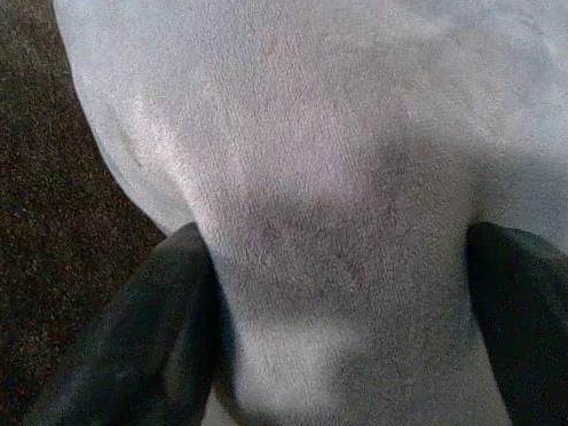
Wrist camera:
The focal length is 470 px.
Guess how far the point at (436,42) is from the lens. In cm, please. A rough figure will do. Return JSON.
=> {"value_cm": 10}
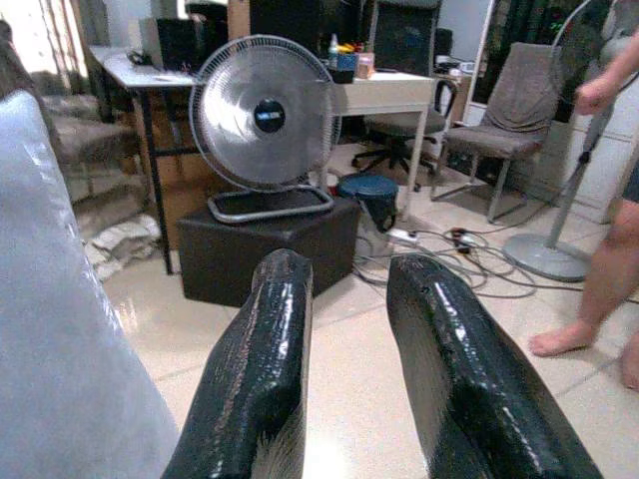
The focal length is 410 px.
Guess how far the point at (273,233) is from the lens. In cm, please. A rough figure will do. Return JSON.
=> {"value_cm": 112}
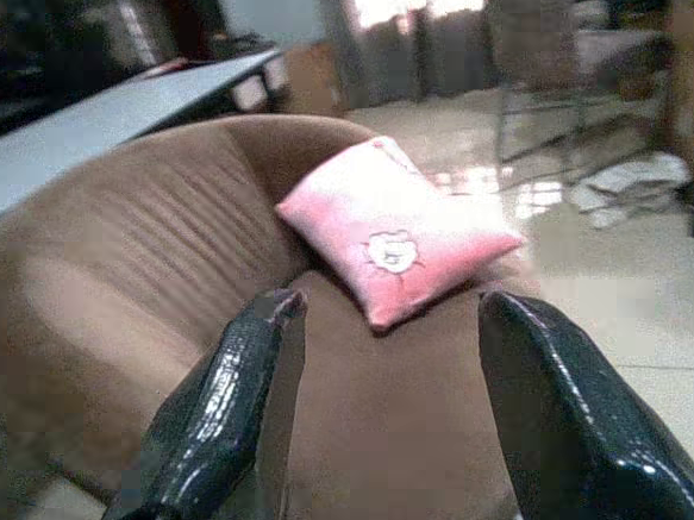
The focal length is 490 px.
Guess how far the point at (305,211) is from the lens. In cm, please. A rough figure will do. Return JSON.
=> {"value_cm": 86}
